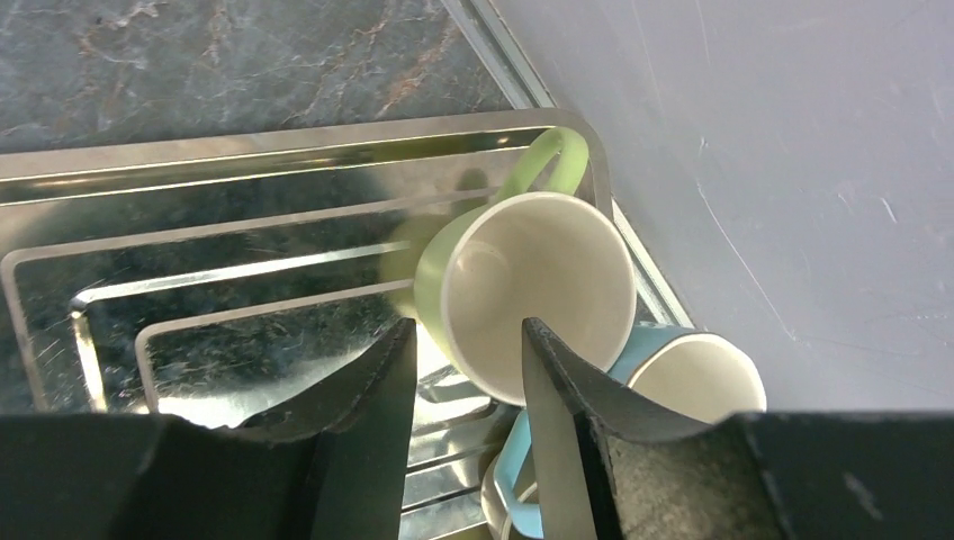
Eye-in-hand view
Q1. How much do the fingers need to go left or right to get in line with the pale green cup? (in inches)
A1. The arm's lateral step to align the jaws with the pale green cup is 0.8 in to the right.

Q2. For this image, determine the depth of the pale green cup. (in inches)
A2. In this image, the depth of the pale green cup is roughly 10.7 in.

